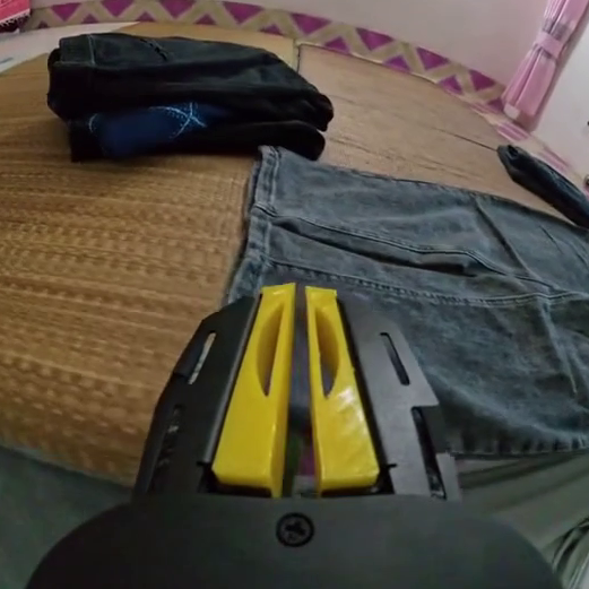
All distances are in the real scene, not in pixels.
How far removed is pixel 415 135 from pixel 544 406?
603 mm

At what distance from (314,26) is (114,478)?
1949mm

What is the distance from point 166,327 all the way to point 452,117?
1.125m

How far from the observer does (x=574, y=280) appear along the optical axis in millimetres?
370

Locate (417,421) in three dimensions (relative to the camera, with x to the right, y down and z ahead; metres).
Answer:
(0.031, 0.032, 0.073)

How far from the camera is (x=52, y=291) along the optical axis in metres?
0.198

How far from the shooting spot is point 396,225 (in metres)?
0.346

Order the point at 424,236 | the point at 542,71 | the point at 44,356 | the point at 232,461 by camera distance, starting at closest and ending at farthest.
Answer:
the point at 232,461, the point at 44,356, the point at 424,236, the point at 542,71

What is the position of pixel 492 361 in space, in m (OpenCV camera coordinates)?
(0.179, 0.062, 0.252)

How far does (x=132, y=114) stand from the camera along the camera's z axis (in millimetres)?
285

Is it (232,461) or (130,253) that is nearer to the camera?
(232,461)

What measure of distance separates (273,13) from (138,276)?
1.807 meters

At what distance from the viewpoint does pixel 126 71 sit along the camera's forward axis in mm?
272

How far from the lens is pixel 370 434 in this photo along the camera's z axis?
2.78 inches

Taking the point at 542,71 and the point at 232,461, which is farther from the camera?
the point at 542,71

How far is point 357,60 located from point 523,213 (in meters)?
1.300

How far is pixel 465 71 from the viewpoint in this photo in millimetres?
1448

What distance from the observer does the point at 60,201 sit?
260 millimetres

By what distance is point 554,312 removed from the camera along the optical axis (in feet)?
0.998

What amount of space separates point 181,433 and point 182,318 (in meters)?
0.151

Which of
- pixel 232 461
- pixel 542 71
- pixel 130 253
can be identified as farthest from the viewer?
pixel 542 71

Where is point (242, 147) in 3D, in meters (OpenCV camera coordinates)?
(-0.067, -0.184, 0.372)

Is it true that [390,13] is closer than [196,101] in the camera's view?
No
